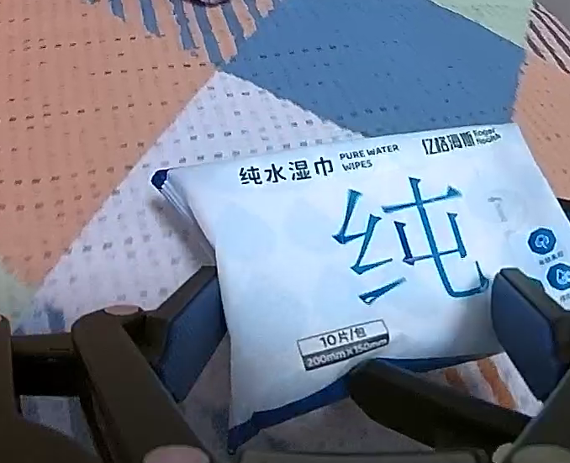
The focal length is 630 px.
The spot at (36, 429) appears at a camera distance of 2.6 inches.
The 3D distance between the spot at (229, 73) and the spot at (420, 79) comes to 3.4 inches.
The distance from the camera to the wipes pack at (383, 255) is 6.2 inches.
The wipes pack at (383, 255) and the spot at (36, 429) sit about 4.2 inches from each other.
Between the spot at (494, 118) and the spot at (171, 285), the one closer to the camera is the spot at (171, 285).
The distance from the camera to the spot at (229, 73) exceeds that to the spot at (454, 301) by 3.8 inches.
